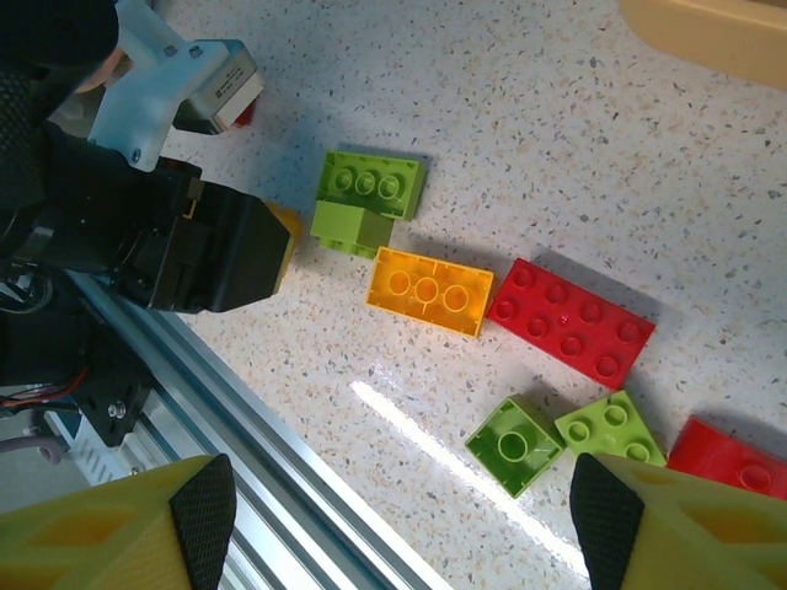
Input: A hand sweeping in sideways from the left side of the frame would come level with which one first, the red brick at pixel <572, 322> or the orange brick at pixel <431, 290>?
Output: the orange brick
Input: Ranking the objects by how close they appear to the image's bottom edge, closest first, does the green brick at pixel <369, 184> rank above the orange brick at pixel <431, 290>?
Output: no
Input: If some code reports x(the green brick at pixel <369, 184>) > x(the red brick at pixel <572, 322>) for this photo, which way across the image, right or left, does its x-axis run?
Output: left
